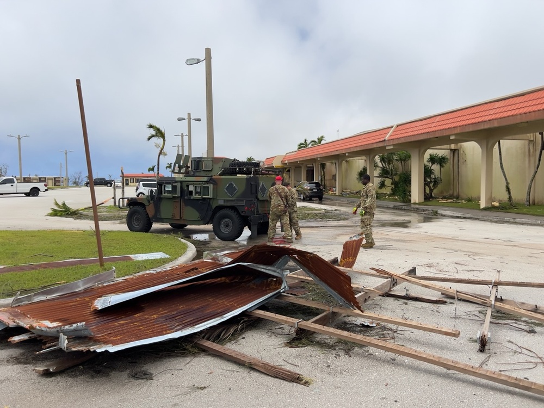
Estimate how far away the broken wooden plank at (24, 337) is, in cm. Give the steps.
Edges: (8, 341), (36, 334)
Physical size ≈ 24.6 cm
Size in pixels = √((36 − 8)² + (341 − 334)²) = 29 px
Focal length ≈ 440 px
Distance from the camera = focal length × physical size / size in pixels = 440 × 24.6 / 29 = 373.2 cm
